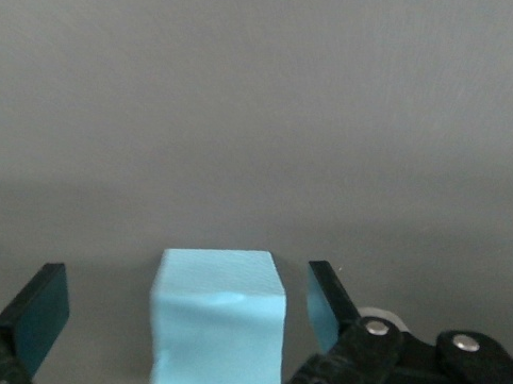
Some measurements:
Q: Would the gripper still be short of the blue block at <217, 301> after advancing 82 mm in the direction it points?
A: Nope
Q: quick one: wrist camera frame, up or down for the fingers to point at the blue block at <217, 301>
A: Down
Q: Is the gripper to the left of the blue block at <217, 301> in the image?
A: Yep
